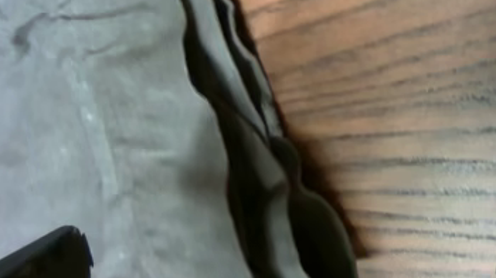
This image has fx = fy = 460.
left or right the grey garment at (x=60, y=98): left
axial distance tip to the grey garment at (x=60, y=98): 7.2 centimetres
